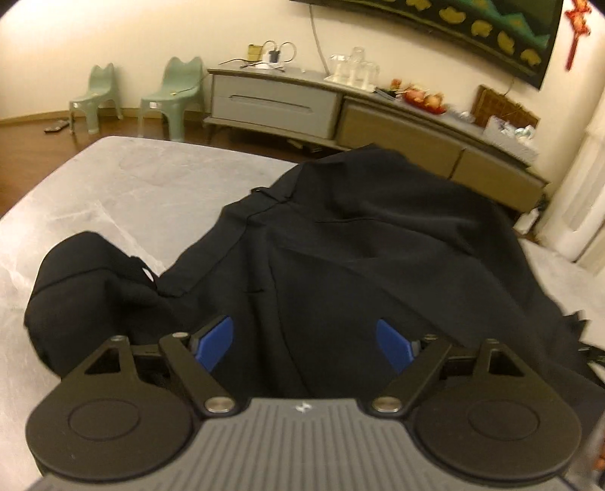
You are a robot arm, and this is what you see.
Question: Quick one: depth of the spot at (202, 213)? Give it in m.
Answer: 0.290 m or so.

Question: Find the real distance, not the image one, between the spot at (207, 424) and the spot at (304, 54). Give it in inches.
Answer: The distance is about 66.7 in.

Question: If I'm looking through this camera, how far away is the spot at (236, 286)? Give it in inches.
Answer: Close to 9.0 in.

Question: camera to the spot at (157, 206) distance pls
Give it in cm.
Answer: Around 29.0 cm.

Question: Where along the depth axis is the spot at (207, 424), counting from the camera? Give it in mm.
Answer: The depth is 53 mm.

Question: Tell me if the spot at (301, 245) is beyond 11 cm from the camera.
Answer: Yes

